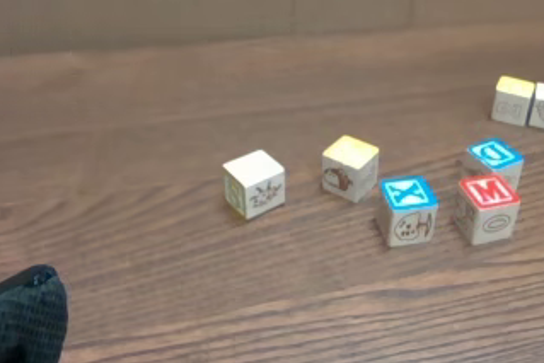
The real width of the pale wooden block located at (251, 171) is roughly 4.4 cm.
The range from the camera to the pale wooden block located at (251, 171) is 36.1 cm.
